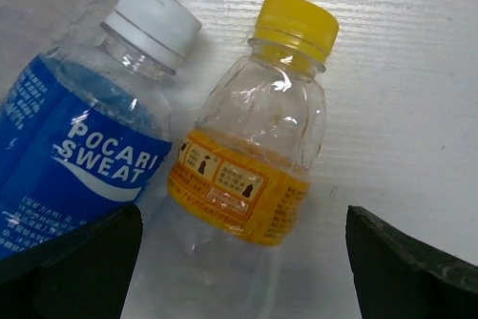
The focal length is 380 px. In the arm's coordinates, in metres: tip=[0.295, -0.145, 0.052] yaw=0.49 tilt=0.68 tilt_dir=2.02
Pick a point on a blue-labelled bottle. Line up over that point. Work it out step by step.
Blue-labelled bottle: pixel (61, 159)
Spot straight below the gripper: (241, 213)
Offset right in the image ≈ -0.057 m
Offset up in the image ≈ 0.026 m
Image right, in the arm's axes = (cos(yaw), sin(yaw)) = (cos(0.49), sin(0.49)) = (0.882, 0.471)
Image up, in the arm's axes = (-sin(yaw), cos(yaw)) = (-0.471, 0.882)
Move = offset right × image right + offset up × image up = -0.057 × (0.882, 0.471) + 0.026 × (-0.471, 0.882) = (-0.063, -0.004) m
New position = tip + move = (0.295, -0.145) + (-0.063, -0.004) = (0.232, -0.149) m
Length of the move = √((-0.063)² + (-0.004)²) = 0.063 m
Lined up before moving (within 0.02 m)? 0.063 ≥ 0.02, so no
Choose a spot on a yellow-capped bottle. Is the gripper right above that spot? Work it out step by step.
Yellow-capped bottle: pixel (243, 188)
Spot straight below the gripper: (241, 213)
Offset right in the image ≈ 0.002 m
Offset up in the image ≈ 0.014 m
Image right, in the arm's axes = (cos(yaw), sin(yaw)) = (cos(0.49), sin(0.49)) = (0.882, 0.471)
Image up, in the arm's axes = (-sin(yaw), cos(yaw)) = (-0.471, 0.882)
Move = offset right × image right + offset up × image up = 0.002 × (0.882, 0.471) + 0.014 × (-0.471, 0.882) = (-0.005, 0.013) m
New position = tip + move = (0.295, -0.145) + (-0.005, 0.013) = (0.290, -0.132) m
Length of the move = √((-0.005)² + 0.013²) = 0.014 m
Lined up (within 0.02 m)? 0.014 < 0.02, so yes
